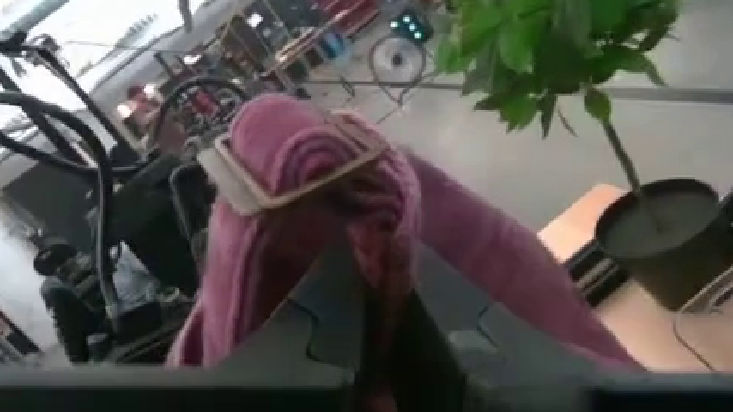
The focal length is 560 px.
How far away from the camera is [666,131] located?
7.956ft

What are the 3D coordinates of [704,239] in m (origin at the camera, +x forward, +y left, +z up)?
(0.551, -0.316, -0.030)

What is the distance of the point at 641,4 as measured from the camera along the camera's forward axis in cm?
42.3

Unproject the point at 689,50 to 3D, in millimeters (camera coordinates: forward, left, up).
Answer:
(2829, -1588, 771)

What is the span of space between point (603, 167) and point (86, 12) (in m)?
3.85

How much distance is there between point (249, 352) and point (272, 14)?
4707mm

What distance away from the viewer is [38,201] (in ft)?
14.05

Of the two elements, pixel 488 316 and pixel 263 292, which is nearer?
pixel 488 316

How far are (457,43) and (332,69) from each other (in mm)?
4234

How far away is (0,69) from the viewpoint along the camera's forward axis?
1.74 m

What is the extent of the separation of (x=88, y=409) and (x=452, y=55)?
19.00 inches

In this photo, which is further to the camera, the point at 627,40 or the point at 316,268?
the point at 627,40

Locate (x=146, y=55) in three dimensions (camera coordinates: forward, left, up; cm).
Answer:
(431.6, 177.7, 121.4)

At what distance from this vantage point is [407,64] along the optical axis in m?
4.57

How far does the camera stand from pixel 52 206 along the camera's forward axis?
430.4 cm

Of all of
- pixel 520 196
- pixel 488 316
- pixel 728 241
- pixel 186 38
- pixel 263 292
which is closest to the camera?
pixel 488 316

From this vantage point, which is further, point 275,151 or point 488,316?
point 275,151

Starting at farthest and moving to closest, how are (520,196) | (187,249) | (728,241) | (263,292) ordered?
(520,196) > (728,241) > (187,249) > (263,292)

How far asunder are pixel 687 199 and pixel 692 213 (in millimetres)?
26

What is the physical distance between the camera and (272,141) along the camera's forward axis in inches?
3.81

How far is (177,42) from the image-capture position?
435.6 centimetres

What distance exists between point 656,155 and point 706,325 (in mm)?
1982

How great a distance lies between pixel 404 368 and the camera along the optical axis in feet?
0.28
